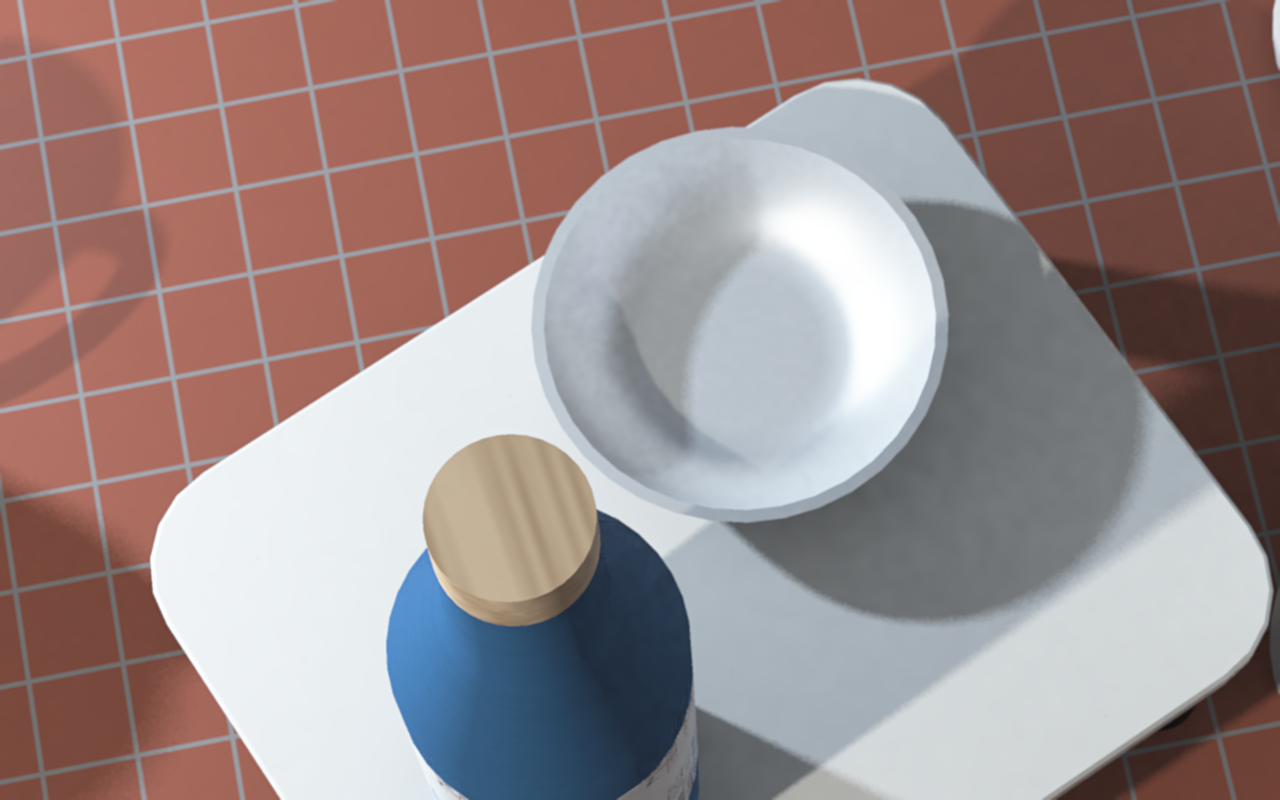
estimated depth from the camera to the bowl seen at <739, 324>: 87.5 cm
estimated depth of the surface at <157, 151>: 99.1 cm
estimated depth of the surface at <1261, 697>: 93.7 cm
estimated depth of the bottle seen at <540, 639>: 65.1 cm
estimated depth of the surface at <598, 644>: 67.5 cm
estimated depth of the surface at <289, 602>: 86.2 cm
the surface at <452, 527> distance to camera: 62.6 cm
